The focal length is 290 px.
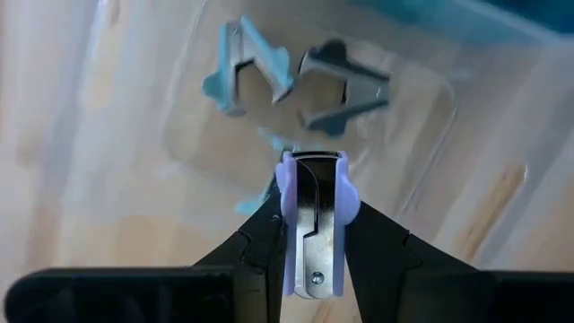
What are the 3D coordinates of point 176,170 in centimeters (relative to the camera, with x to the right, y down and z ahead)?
(-8.2, 0.5, 21.0)

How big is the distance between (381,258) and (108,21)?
21.7 cm

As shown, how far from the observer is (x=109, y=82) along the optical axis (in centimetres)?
19.8

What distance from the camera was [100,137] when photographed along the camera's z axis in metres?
0.209

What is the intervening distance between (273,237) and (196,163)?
149 mm

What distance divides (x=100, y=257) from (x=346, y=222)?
232mm

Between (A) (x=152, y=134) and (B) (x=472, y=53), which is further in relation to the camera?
(A) (x=152, y=134)

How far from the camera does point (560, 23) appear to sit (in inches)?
6.55

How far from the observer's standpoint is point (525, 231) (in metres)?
0.199

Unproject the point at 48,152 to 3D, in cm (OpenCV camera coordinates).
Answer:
(-18.0, -0.8, 21.5)

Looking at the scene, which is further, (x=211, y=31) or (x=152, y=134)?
(x=152, y=134)

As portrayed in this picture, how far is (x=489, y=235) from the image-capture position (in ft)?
0.662

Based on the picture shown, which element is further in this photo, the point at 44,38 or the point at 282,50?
the point at 44,38

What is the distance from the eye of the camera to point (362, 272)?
3.26 inches

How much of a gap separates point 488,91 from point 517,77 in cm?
1.8

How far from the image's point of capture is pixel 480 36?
172 millimetres

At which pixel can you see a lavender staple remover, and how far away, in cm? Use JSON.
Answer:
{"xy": [314, 192], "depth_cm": 8.9}

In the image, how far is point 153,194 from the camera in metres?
0.216
